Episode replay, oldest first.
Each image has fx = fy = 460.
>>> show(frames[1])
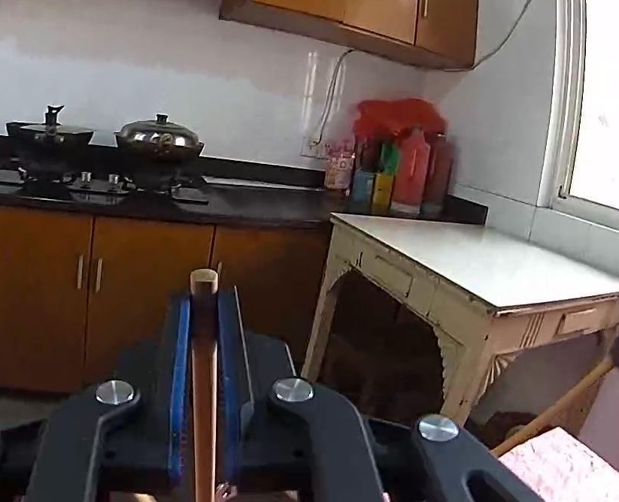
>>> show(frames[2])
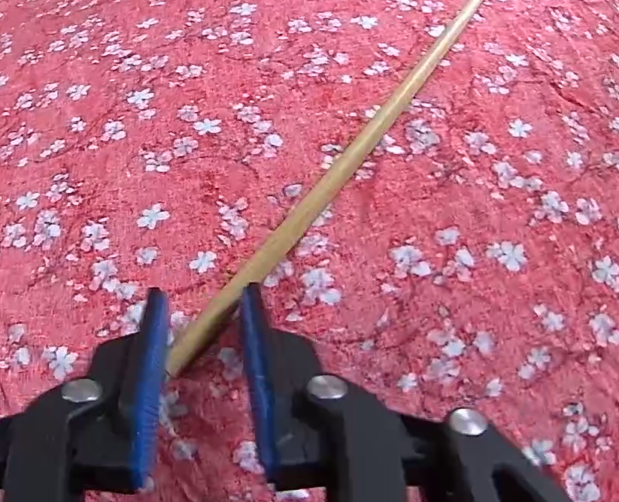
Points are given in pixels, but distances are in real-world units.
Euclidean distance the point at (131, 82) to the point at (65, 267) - 0.1 metres.
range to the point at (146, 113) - 0.2 metres.
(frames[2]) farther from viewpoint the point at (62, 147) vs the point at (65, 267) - The point at (62, 147).
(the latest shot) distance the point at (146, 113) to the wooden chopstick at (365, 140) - 0.1 metres.
